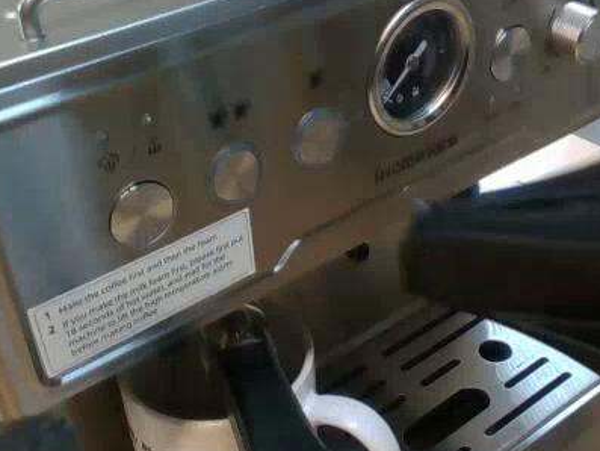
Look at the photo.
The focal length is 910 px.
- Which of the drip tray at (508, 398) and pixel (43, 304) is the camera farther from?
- The drip tray at (508, 398) is the farther one.
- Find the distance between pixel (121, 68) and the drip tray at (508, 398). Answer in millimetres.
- I get 323 millimetres.
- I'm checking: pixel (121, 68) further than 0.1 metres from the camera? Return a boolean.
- true
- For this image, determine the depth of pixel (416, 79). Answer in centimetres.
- Roughly 29.3 centimetres from the viewpoint.
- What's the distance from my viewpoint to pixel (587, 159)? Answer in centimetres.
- I'd say 77.2 centimetres.
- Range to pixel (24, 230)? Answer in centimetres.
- I'd estimate 22.4 centimetres.
